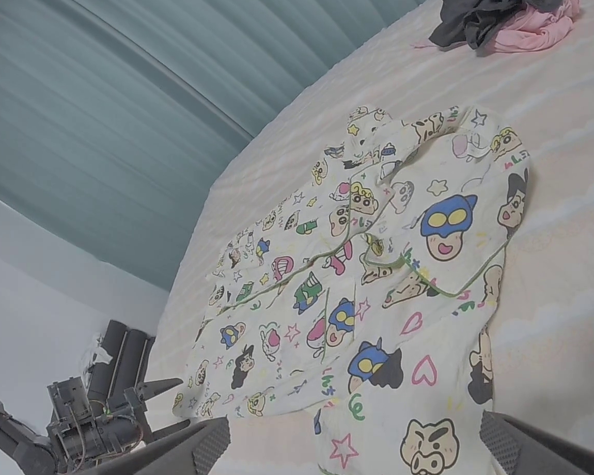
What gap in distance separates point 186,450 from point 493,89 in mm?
459

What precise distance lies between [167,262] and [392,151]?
229.8 centimetres

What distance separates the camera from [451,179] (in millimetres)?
246

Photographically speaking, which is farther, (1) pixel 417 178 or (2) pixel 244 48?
(2) pixel 244 48

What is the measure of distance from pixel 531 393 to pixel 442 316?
8.5 centimetres

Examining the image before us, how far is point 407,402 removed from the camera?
0.17m

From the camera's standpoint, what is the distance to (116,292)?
2051 millimetres

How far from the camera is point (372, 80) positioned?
639mm

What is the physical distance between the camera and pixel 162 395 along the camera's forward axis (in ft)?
1.83

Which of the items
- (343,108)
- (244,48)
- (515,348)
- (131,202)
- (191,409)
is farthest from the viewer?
(131,202)

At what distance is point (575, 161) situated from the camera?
6.15 inches

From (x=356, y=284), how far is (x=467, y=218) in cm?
12.9

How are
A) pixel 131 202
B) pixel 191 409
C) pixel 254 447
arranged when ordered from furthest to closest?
pixel 131 202 → pixel 191 409 → pixel 254 447

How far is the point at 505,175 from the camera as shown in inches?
7.19

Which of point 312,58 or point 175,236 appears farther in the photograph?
point 175,236

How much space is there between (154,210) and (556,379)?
2.24 m

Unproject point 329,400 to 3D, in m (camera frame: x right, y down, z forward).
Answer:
(0.026, 0.150, 0.217)

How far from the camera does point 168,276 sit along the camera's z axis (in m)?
2.32

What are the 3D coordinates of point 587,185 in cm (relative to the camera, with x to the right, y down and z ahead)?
(22.8, -5.6, 14.0)

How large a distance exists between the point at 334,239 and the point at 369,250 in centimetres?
7.7

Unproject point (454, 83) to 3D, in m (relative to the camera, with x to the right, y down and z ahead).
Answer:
(0.239, -0.260, 0.363)

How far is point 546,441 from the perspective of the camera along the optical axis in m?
0.04

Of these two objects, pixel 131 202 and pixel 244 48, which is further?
pixel 131 202
